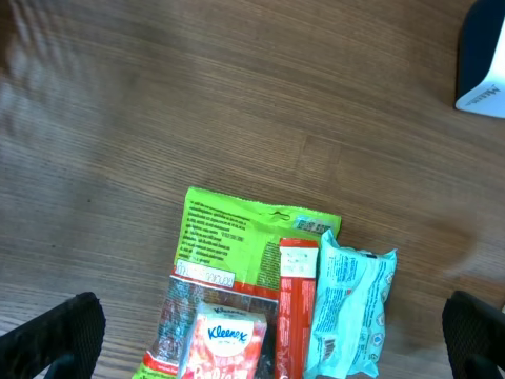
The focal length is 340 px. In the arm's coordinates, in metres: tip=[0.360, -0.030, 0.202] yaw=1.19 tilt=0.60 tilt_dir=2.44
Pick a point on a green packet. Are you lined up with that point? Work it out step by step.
Green packet: pixel (234, 226)
Where the gripper would land if lowered vertically: (223, 256)
Error right in the picture ~ 0.008 m
Error up in the picture ~ 0.024 m
Picture right, in the arm's axes = (cos(yaw), sin(yaw)) = (cos(1.19), sin(1.19)) = (0.372, 0.928)
Picture up, in the arm's axes = (-sin(yaw), cos(yaw)) = (-0.928, 0.372)
Move = error right * picture right + error up * picture up = 0.008 * (0.372, 0.928) + 0.024 * (-0.928, 0.372) = (-0.019, 0.016) m
Target = tip + move = (0.360, -0.030) + (-0.019, 0.016) = (0.341, -0.014) m
Length of the move = sqrt((-0.019)**2 + 0.016**2) = 0.025 m
Lined up (within 0.02 m)? 0.025 >= 0.02, so no
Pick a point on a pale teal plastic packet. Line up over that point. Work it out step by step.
Pale teal plastic packet: pixel (355, 272)
Where the gripper would land if lowered vertically: (223, 256)
Error right in the picture ~ 0.110 m
Error up in the picture ~ -0.013 m
Picture right, in the arm's axes = (cos(yaw), sin(yaw)) = (cos(1.19), sin(1.19)) = (0.372, 0.928)
Picture up, in the arm's axes = (-sin(yaw), cos(yaw)) = (-0.928, 0.372)
Move = error right * picture right + error up * picture up = 0.110 * (0.372, 0.928) + (-0.013) * (-0.928, 0.372) = (0.053, 0.097) m
Target = tip + move = (0.360, -0.030) + (0.053, 0.097) = (0.413, 0.067) m
Length of the move = sqrt(0.053**2 + 0.097**2) = 0.111 m
Lined up before moving (within 0.02 m)? 0.111 >= 0.02, so no
